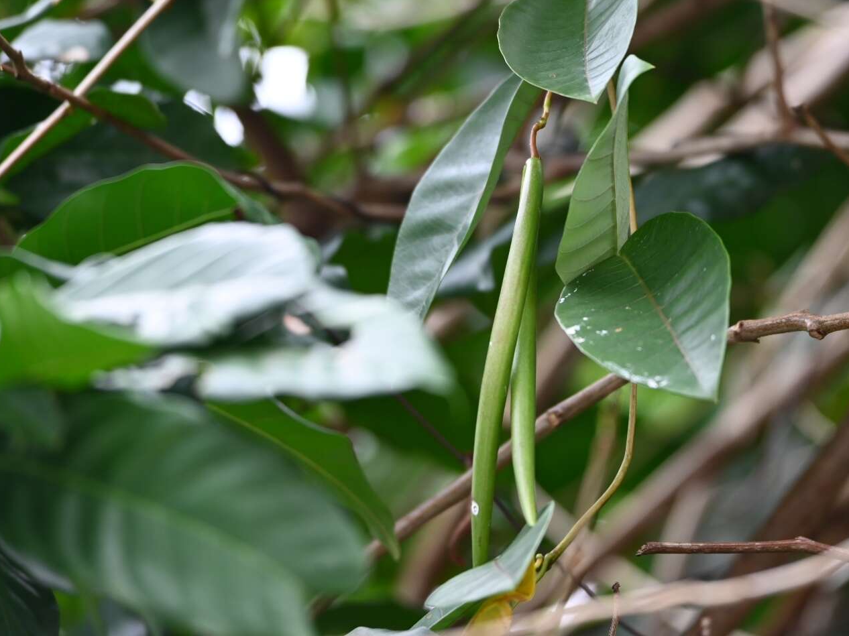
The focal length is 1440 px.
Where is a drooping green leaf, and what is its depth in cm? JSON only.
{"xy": [193, 282], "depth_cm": 35.2}
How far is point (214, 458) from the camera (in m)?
0.334
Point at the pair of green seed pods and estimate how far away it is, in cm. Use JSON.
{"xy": [499, 371], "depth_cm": 41.7}
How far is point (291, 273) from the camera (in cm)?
34.7
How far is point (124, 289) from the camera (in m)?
0.354
